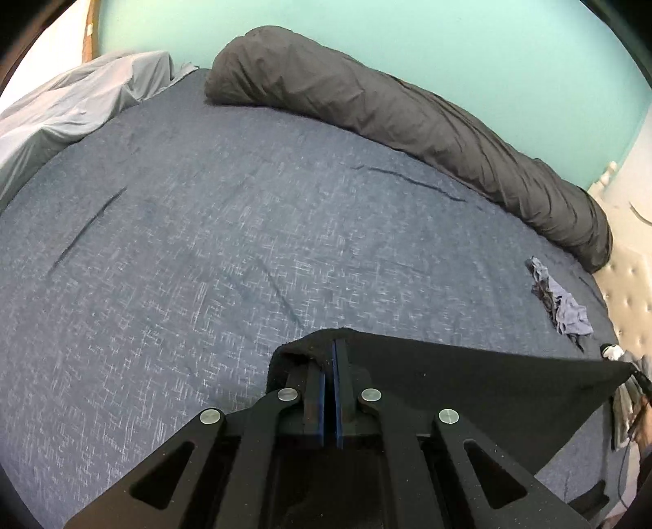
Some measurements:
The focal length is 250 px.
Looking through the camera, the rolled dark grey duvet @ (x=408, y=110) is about 546 mm away.
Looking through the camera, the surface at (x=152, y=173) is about 322 mm away.
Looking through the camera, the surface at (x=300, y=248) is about 320 mm away.
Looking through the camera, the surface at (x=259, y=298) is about 262 mm away.
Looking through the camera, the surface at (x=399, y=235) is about 393 mm away.
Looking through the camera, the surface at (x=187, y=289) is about 239 mm away.
